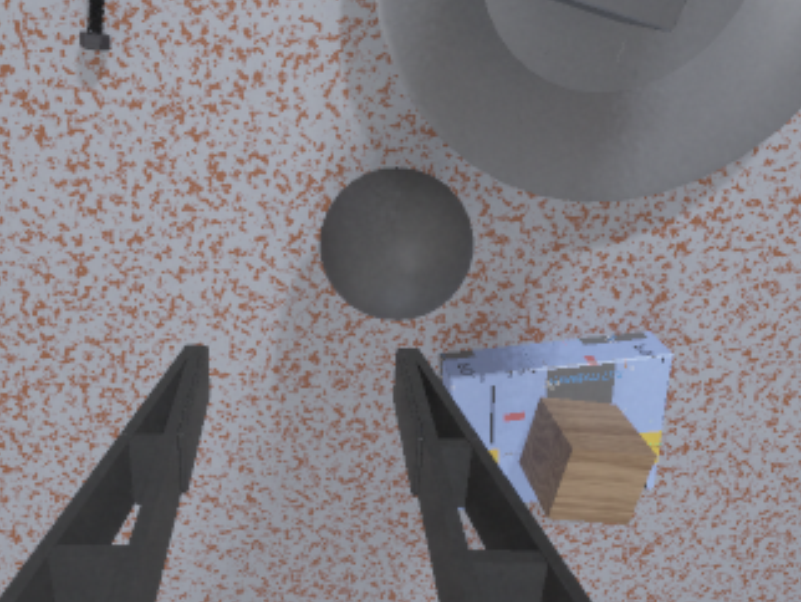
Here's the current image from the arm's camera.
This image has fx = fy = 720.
Input: In the wrist-mounted camera's picture, how far above or below the tool's aim does the bolt appear?
Output: 5.1 cm up
Input: how far to the plate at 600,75 from gripper tips in each direction
Output: 11.2 cm to the right, 2.9 cm up and 16.8 cm forward
Input: Identify whether the bolt is left or right of the gripper in the image.
Output: Left
Input: How far is the surface at 769,364 from me, looking through this camera?
Output: Approx. 33.5 cm
